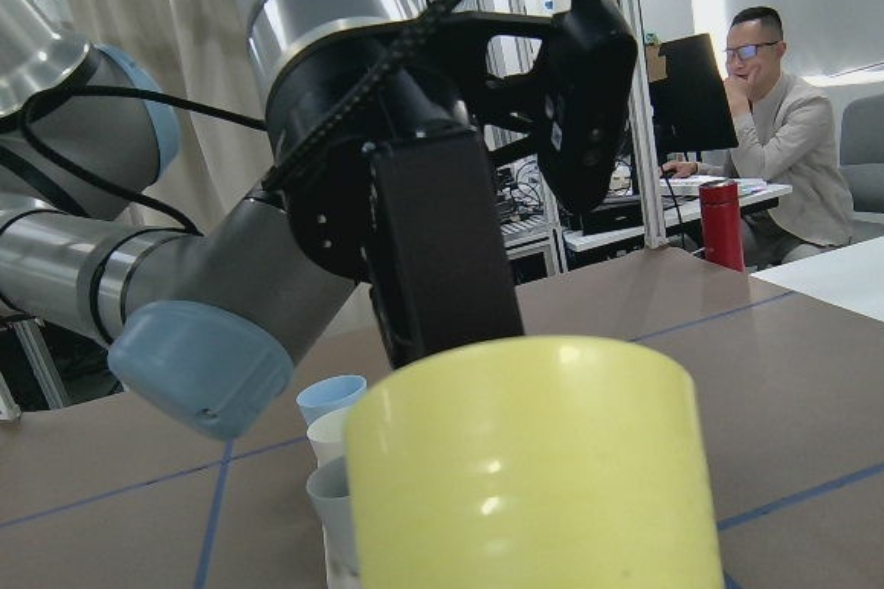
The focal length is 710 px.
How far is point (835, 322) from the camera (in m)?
0.88
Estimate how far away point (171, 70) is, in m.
1.59
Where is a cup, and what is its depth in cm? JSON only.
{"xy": [538, 542], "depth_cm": 10.3}
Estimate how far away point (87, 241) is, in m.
0.37
